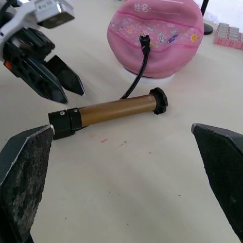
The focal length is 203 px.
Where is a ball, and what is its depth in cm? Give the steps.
Position in the image: (165, 42)
Edges: (106, 39), (202, 39)
Span in the image = 202 - 106 = 96 px
Real span ~ 17.1 cm
Depth = focal length * real span / span in the image = 203 * 17.1 / 96 = 36.2 cm
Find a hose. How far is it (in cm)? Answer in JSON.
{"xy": [137, 78], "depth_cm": 34.1}
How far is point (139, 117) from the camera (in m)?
0.322
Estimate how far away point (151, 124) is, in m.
0.309
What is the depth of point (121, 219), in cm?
20.5
